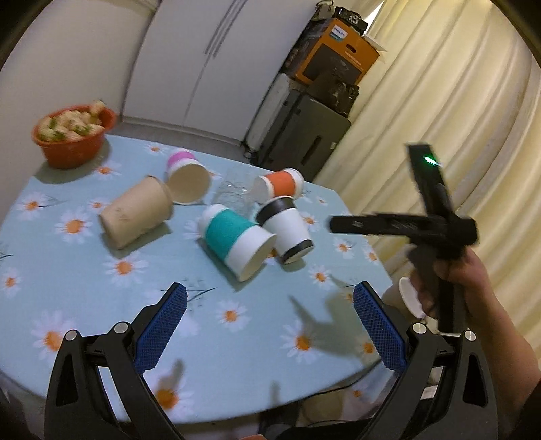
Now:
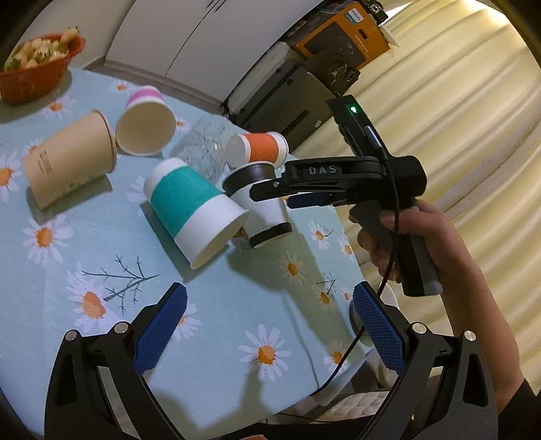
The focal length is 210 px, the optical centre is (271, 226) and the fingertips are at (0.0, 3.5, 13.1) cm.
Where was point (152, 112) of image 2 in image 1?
[191, 172]
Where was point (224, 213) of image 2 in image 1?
[258, 238]
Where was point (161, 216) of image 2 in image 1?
[213, 247]
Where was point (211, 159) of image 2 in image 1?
[244, 201]
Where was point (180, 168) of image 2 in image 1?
[222, 211]
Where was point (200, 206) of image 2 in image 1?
[239, 236]
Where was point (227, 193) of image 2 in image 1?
[259, 224]
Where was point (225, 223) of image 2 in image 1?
[258, 245]
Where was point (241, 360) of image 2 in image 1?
[282, 347]
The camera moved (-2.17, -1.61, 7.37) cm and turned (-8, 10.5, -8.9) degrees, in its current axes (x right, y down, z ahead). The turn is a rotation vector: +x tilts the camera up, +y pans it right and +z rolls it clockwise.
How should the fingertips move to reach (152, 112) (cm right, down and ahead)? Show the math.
Match in image 1: (191, 172)
Lens distortion: too large to triangulate
Depth ≈ 17.6 cm
Right of the camera ≈ -13.0 cm
Down from the camera ≈ -12.4 cm
Offset = (right, down, depth) − fingertips = (-13.0, -12.4, 17.6) − (0.0, 3.5, 13.1) = (-13.0, -15.9, 4.5) cm
Would closing now pinch that exact spot? no
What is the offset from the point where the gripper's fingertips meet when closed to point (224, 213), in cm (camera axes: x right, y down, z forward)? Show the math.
Match in image 1: (258, 238)
Lens distortion: too large to triangulate
Depth ≈ 16.3 cm
Right of the camera = (x − centre x) × depth ÷ focal length = (224 − 271) × 16.3 ÷ 210 = -3.6 cm
Down from the camera = (y − centre y) × depth ÷ focal length = (213 − 226) × 16.3 ÷ 210 = -1.0 cm
Offset = (right, down, depth) − fingertips = (-3.6, -1.0, 16.3) − (0.0, 3.5, 13.1) = (-3.6, -4.5, 3.2) cm
Would closing now pinch that exact spot? no
